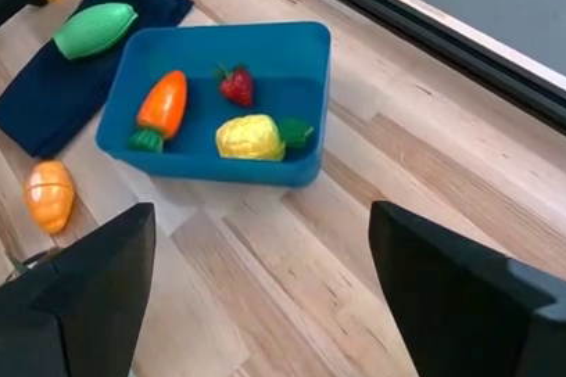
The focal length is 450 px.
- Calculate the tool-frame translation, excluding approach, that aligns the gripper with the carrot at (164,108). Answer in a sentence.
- Go 2.6 in left and 2.3 in down.
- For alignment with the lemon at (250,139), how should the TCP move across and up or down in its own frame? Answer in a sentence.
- It's 0.3 in right and 2.6 in down in the gripper's frame.
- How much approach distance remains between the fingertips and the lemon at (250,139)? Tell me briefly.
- Roughly 9.3 in.
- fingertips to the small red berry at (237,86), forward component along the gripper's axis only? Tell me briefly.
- About 11.9 in along the axis.
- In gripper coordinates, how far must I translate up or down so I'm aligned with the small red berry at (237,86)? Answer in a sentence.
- You'd move 1.5 in down.
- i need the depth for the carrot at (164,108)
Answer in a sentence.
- That's 16.1 in.
